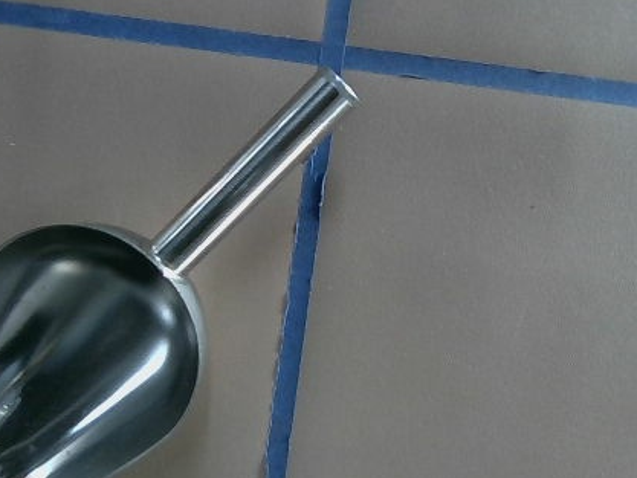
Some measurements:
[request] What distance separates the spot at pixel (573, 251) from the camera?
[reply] around 314mm
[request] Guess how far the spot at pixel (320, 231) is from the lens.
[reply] around 312mm
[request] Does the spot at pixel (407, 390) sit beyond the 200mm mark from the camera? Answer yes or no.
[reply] yes
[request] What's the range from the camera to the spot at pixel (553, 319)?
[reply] around 315mm
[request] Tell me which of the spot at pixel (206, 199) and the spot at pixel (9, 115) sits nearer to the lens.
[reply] the spot at pixel (206, 199)
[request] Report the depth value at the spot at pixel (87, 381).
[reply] around 285mm
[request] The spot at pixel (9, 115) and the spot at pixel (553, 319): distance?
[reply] around 256mm
